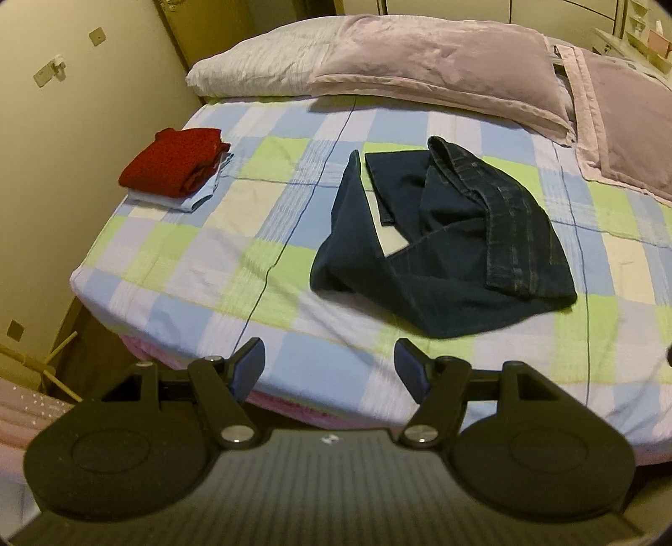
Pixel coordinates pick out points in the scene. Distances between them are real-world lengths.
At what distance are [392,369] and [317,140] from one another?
1.932 feet

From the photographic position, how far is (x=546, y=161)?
61.8 cm

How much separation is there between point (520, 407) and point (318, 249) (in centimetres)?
50.8

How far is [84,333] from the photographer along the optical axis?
1309mm

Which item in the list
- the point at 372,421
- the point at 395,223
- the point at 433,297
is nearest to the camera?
the point at 372,421

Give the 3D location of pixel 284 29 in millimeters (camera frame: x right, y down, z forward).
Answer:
(-202, -1018, 1033)

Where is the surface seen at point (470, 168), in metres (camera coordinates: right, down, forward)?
(0.276, -0.205, 0.567)

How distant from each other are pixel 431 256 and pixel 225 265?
37.8 centimetres

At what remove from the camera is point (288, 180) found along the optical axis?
68.6 centimetres

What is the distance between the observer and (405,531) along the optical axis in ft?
0.12

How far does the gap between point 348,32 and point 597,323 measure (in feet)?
3.33

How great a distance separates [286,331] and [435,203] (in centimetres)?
34.5

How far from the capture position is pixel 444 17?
152.2 centimetres

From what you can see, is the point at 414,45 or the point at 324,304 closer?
the point at 324,304

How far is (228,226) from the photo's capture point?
640 mm

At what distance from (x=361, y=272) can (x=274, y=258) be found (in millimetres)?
188

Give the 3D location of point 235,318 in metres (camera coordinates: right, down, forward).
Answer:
(-0.165, 0.082, 0.518)

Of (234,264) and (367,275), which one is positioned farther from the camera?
(234,264)

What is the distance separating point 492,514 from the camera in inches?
1.39

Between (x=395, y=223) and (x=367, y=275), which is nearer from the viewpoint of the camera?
(x=367, y=275)

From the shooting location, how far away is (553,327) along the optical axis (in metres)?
0.41

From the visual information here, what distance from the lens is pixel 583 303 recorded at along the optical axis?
0.42 metres

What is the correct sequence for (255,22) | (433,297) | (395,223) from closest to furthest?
(433,297) < (395,223) < (255,22)
